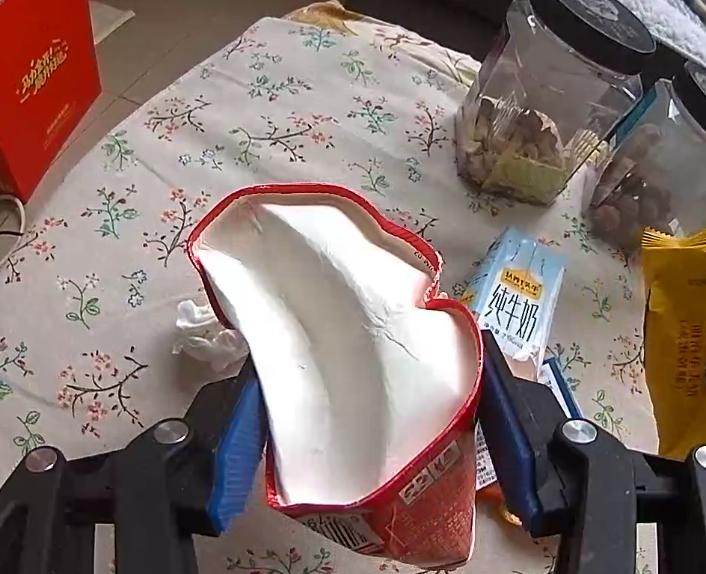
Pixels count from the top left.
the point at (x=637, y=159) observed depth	297 mm.
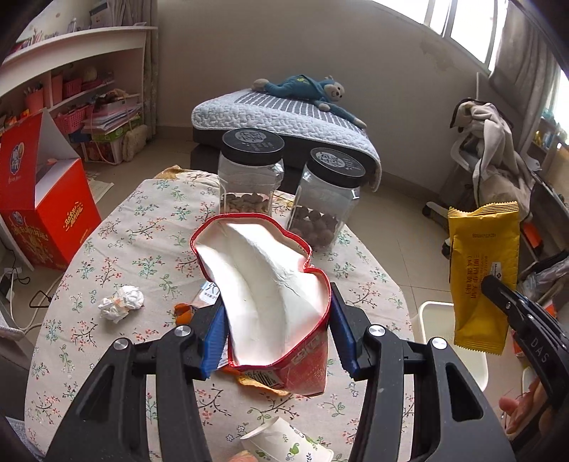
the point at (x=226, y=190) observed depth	311 mm.
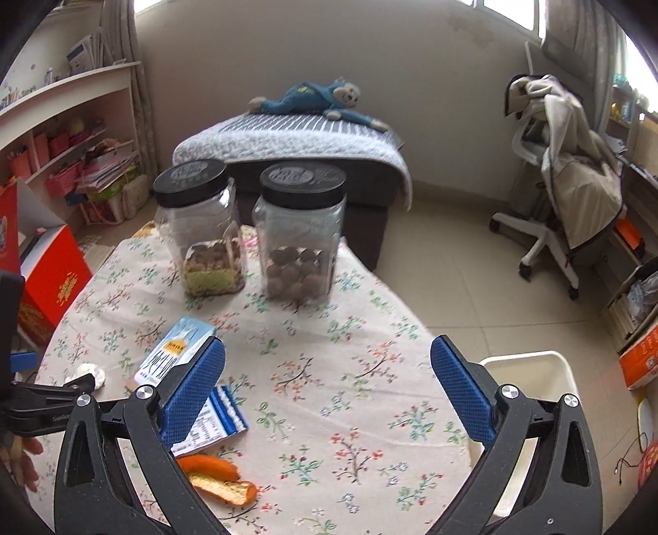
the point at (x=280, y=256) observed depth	283 mm.
